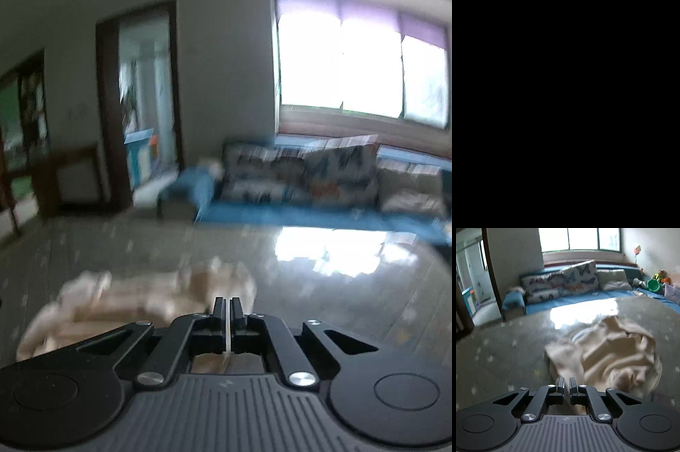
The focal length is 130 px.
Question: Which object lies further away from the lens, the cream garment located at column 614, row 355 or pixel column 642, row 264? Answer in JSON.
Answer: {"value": "pixel column 642, row 264"}

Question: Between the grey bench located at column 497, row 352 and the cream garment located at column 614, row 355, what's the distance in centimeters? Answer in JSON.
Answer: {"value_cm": 37.5}

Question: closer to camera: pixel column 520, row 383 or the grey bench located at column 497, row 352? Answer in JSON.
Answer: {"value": "pixel column 520, row 383"}

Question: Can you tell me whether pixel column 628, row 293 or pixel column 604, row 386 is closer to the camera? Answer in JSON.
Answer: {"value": "pixel column 604, row 386"}

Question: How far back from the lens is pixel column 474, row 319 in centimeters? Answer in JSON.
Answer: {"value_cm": 238.1}

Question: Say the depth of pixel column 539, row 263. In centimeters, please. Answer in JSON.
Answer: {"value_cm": 169.6}

